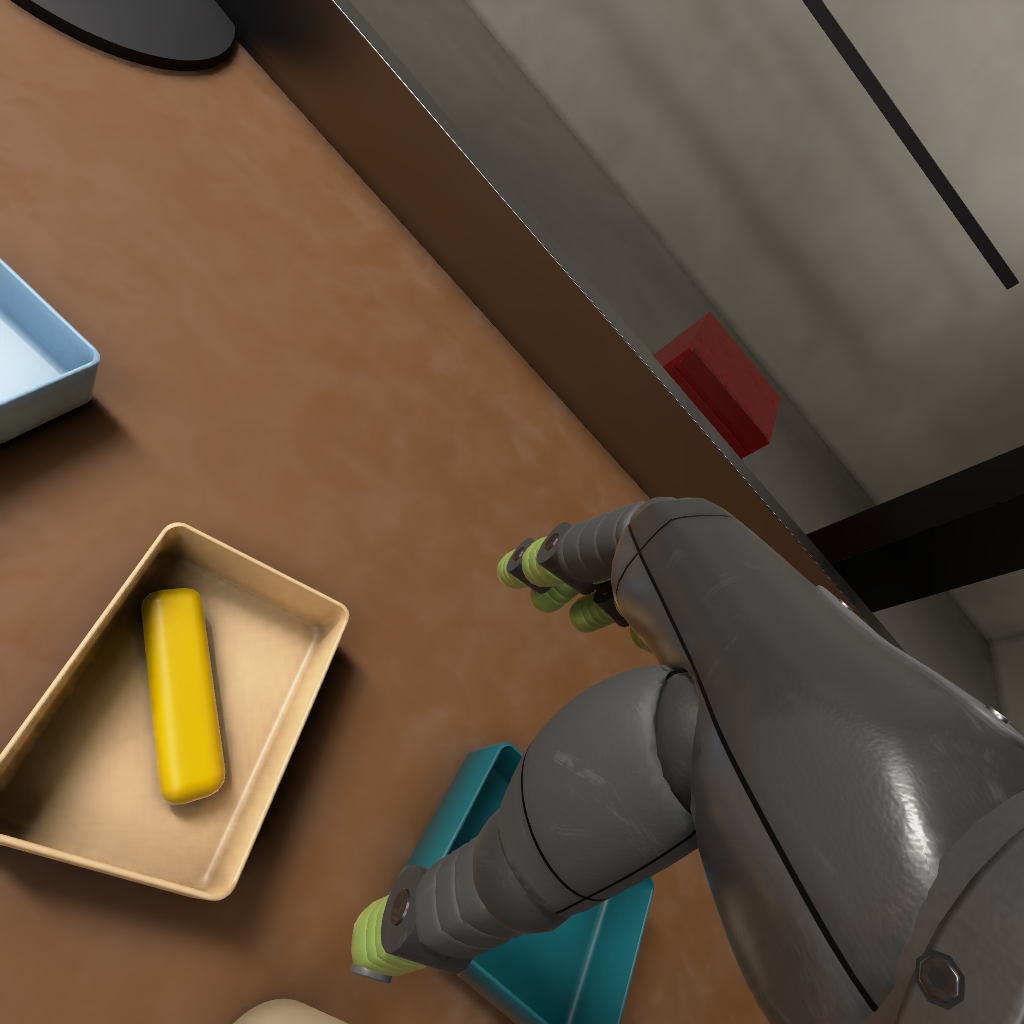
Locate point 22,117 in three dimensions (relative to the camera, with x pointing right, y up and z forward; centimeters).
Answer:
(-39.4, 31.8, 48.2)

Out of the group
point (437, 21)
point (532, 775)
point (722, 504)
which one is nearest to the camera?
point (532, 775)

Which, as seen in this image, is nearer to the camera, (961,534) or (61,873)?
(61,873)

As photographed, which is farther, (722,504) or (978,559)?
(978,559)

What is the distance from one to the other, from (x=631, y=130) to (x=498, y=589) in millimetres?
3797

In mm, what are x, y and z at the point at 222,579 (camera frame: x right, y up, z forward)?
(-204, -47, 421)

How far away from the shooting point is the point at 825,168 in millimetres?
3222

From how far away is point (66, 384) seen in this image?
0.379 m

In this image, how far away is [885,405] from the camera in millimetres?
3775

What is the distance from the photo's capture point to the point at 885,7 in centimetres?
278.6

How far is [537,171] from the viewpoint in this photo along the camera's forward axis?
312.8 centimetres

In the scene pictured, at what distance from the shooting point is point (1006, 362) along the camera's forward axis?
3374 mm

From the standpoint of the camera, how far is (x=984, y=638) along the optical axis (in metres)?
4.379

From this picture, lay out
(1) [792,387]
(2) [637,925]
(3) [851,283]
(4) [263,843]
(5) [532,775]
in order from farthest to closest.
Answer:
(1) [792,387] → (3) [851,283] → (2) [637,925] → (4) [263,843] → (5) [532,775]

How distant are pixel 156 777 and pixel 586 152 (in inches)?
161.25

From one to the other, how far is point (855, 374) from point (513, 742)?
4.020 meters

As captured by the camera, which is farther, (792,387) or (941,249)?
(792,387)

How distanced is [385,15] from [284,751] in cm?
354.8

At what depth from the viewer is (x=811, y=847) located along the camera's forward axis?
0.215ft

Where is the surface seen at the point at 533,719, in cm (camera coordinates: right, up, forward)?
(1.9, -18.7, 53.9)

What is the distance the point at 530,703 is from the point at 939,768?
0.501m

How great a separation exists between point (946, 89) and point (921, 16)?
0.340 metres

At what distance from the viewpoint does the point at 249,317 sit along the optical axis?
1.752 ft
